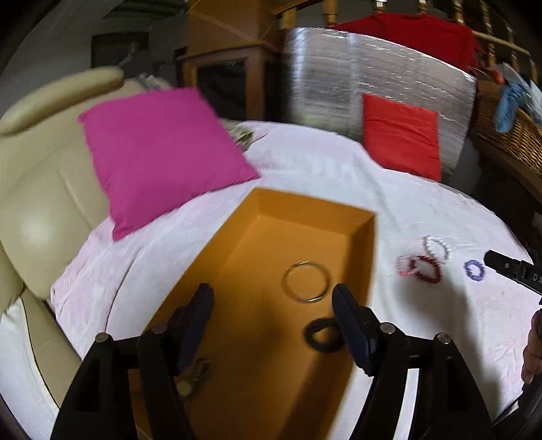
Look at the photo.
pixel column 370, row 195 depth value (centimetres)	47.2
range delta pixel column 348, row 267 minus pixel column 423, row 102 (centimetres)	-43.4
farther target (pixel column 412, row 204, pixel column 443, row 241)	pixel column 412, row 204
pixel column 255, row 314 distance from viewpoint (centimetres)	23.3
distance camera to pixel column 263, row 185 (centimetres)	51.8
